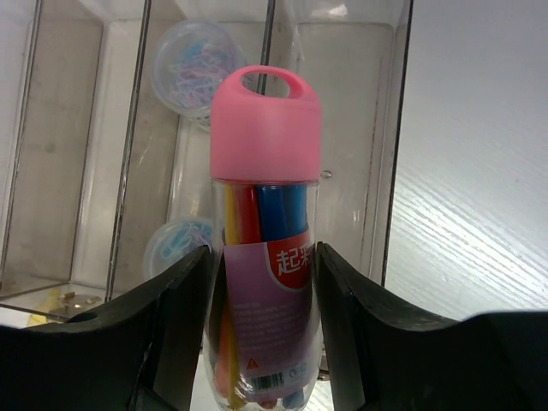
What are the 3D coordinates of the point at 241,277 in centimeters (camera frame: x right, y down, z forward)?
(-1.2, 2.4, 11.7)

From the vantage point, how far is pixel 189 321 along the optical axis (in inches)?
4.07

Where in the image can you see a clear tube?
(265, 232)

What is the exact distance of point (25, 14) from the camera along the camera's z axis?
0.965 ft

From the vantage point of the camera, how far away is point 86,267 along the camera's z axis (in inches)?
10.71

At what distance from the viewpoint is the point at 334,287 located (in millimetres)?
97

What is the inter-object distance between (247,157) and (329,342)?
0.210 ft

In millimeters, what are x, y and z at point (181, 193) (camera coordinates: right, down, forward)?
(-73, -11, 260)

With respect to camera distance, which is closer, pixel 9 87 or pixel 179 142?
pixel 179 142

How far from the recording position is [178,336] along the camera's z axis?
0.300ft

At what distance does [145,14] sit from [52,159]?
12.3 centimetres

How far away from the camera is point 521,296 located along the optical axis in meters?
0.215

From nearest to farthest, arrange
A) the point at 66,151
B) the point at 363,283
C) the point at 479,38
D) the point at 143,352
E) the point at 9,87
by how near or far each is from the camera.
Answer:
the point at 143,352, the point at 363,283, the point at 479,38, the point at 66,151, the point at 9,87

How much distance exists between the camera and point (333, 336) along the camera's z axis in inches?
3.81

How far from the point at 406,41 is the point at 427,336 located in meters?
0.183

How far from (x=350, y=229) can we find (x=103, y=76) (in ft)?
0.768

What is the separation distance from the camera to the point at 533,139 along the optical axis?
0.218 m

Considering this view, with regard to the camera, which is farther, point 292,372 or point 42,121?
point 42,121
